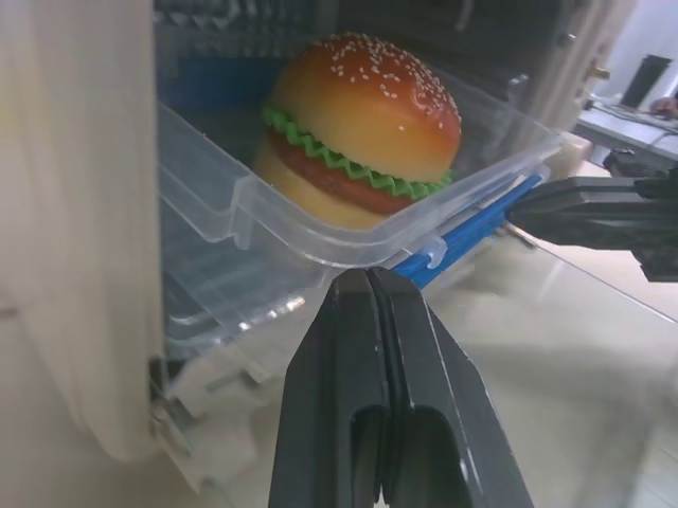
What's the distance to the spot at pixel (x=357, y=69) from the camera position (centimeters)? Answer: Approximately 16.6 cm.
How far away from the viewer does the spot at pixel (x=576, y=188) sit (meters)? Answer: Close to 0.203 m.
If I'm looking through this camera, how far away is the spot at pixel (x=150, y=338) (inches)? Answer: 4.3 in from the camera.
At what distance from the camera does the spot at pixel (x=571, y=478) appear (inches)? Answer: The depth is 6.9 in.
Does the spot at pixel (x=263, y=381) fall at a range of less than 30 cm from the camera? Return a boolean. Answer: True
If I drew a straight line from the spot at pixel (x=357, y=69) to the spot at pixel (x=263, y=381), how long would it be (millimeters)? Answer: About 124 mm apart.
